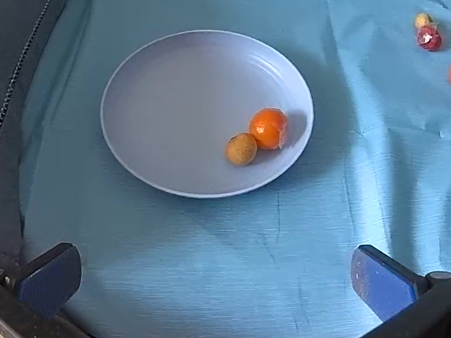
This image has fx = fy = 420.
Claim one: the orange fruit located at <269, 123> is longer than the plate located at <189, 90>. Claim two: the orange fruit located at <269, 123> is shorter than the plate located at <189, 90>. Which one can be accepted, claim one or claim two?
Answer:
claim two
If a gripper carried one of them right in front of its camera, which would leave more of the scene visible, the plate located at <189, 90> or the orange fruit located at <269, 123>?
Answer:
the orange fruit
